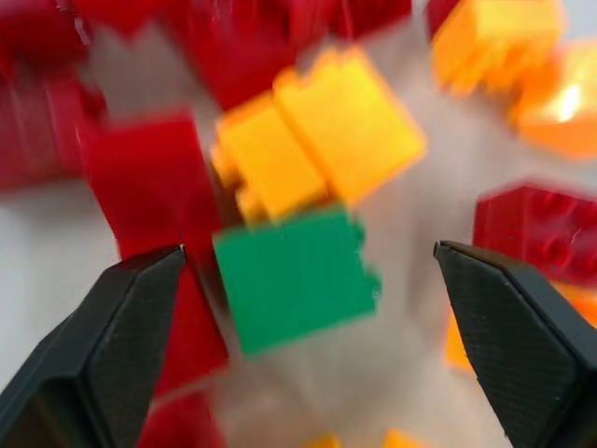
**Question:** What's the distance from my viewpoint to the point at column 520, row 141?
**Answer:** 14.1cm

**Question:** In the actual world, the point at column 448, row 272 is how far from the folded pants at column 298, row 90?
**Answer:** Not visible

**Question:** Is a red brick visible? True or false?
**Answer:** True

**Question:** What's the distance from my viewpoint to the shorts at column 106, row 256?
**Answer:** Not in view

**Question:** What is the depth value of the yellow-orange brick at column 321, row 130?
**Answer:** 10.5cm

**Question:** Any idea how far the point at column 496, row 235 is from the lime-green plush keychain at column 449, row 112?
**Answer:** Not found

